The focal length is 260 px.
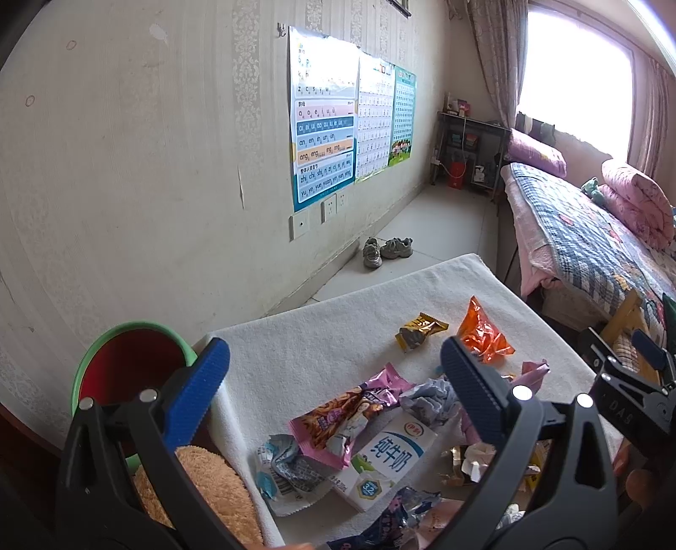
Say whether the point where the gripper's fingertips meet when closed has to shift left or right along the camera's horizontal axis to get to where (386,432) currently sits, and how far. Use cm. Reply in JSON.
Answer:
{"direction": "right", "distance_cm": 5.0}

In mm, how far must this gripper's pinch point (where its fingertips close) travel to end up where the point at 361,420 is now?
129

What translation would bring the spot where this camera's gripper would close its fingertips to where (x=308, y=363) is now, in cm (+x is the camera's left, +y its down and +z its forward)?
(3.7, 9.5, 19.9)

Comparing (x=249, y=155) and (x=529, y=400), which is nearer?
(x=529, y=400)

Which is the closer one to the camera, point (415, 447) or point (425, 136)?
point (415, 447)

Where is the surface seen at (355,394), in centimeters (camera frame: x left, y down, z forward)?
(-1.9, 13.3, 24.8)

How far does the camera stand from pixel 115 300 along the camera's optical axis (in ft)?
1.27

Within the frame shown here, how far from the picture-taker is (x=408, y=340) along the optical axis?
0.34 metres

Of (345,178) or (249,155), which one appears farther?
(345,178)

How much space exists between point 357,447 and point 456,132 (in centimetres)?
275.4

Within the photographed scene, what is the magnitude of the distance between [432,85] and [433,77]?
80 millimetres

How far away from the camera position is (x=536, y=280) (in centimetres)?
50.5

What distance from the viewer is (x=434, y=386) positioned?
0.24m

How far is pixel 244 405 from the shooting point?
271mm

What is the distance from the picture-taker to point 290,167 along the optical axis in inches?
28.72

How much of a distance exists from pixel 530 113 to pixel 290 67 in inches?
102.44

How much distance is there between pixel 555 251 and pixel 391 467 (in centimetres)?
63.6

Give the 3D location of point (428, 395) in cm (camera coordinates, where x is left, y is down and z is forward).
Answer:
(-9.6, 13.6, 23.7)

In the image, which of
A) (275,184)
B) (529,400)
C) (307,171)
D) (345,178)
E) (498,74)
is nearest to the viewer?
(529,400)

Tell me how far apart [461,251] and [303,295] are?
0.96m

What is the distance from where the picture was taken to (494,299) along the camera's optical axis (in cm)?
42.5

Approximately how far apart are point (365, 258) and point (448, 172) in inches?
64.90

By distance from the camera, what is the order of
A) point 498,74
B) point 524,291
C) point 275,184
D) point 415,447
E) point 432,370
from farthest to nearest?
1. point 498,74
2. point 275,184
3. point 524,291
4. point 432,370
5. point 415,447

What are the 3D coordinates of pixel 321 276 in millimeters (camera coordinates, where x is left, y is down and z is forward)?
(65, 44, 1111)

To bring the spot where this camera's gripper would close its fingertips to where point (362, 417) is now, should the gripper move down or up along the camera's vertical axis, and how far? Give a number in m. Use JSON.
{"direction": "down", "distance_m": 0.103}

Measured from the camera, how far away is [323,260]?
110.5 centimetres

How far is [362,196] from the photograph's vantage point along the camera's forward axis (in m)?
1.21
